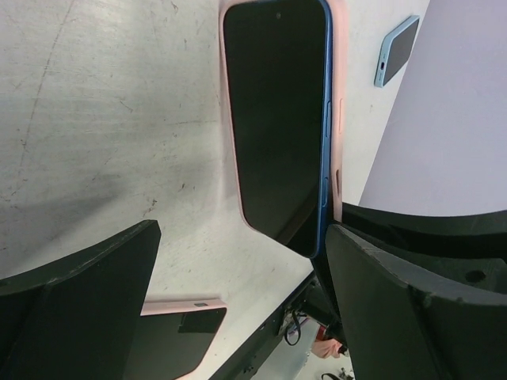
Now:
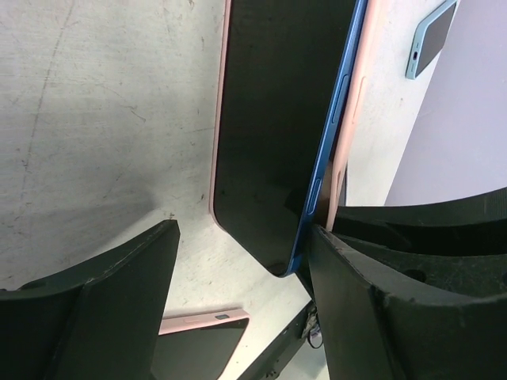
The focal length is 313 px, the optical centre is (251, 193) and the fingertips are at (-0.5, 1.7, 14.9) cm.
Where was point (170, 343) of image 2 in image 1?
[150, 327]
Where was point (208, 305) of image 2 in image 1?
[187, 293]
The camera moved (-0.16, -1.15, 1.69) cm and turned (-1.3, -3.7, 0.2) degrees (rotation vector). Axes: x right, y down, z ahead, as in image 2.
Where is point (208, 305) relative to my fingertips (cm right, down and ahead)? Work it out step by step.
Same point in image 1: (187, 293)
Lens distortion: small
Without the rotation = (187, 293) rotated by (1.3, 3.7, -0.2) degrees = (209, 284)
Disparity in y = 284 - 305 = -21 px
Pixels from centre = 284 - 193 = 91 px
Depth = (focal length * move down - pixels from centre * move ahead) / disparity = (313 * (-1.15) - 91 * 1.69) / (-21) = (-359.95 - 153.79) / (-21) = -513.74 / (-21) = 24.5 cm
Right of the camera = (x - centre x) * depth / focal length = (208 - 251) * 24.5 / 313 = -3.4 cm
Down from the camera = (y - centre y) * depth / focal length = (305 - 193) * 24.5 / 313 = 8.8 cm
Offset = (right, down, depth) - fingertips = (-3.4, 8.8, 24.5) - (-0.5, 1.7, 14.9) = (-2.9, 7.1, 9.6) cm
Would closing now pinch that exact spot? no
